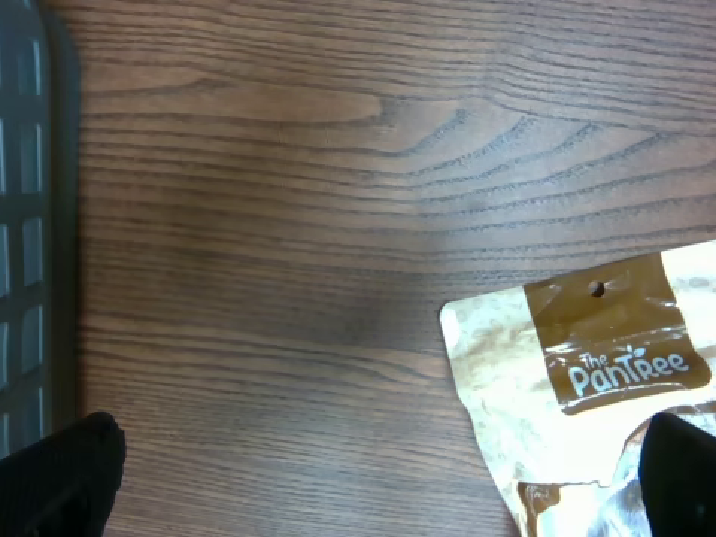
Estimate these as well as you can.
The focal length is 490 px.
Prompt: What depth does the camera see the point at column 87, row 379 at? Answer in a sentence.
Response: The point at column 87, row 379 is at a depth of 25.9 centimetres.

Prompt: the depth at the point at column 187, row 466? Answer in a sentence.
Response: The estimated depth of the point at column 187, row 466 from the camera is 26.6 centimetres.

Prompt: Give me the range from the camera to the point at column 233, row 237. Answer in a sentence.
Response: Seen from the camera, the point at column 233, row 237 lies at a depth of 24.4 centimetres.

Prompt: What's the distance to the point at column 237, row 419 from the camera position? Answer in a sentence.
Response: The point at column 237, row 419 has a depth from the camera of 26.0 centimetres.

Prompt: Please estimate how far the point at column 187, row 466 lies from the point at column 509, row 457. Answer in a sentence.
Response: The point at column 509, row 457 lies at a distance from the point at column 187, row 466 of about 17.5 centimetres.

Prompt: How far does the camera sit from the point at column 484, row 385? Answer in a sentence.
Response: The range from the camera to the point at column 484, row 385 is 25.1 centimetres.

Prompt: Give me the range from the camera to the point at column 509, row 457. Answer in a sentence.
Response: The estimated depth of the point at column 509, row 457 from the camera is 25.7 centimetres.

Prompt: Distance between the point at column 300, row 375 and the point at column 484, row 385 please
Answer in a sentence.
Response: Measured point to point, the point at column 300, row 375 and the point at column 484, row 385 are 9.6 centimetres apart.

